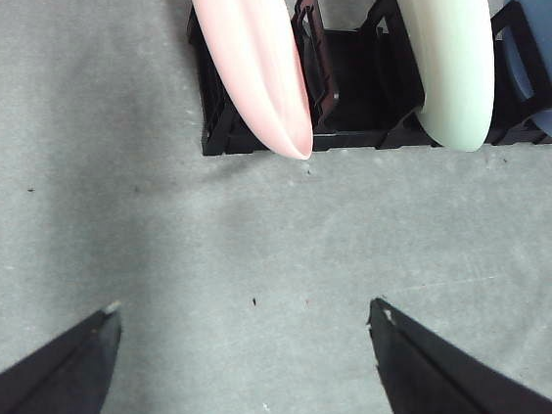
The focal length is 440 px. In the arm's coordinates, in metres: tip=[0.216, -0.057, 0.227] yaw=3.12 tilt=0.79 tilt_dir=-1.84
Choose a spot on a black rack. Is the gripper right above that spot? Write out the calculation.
Black rack: pixel (368, 60)
Going straight down, the gripper lands at: (177, 365)
Gap right in the image ≈ 0.158 m
Gap up in the image ≈ 0.267 m
Image right, in the arm's axes = (cos(yaw), sin(yaw)) = (cos(3.12), sin(3.12)) = (-1.000, 0.022)
Image up, in the arm's axes = (-sin(yaw), cos(yaw)) = (-0.022, -1.000)
Move = gap right * image right + gap up * image up = 0.158 * (-1.000, 0.022) + 0.267 * (-0.022, -1.000) = (-0.164, -0.264) m
New position = tip + move = (0.216, -0.057) + (-0.164, -0.264) = (0.052, -0.321) m
Length of the move = sqrt((-0.164)^2 + (-0.264)^2) = 0.311 m
Lined up (within 0.02 m)? 0.311 >= 0.02, so no
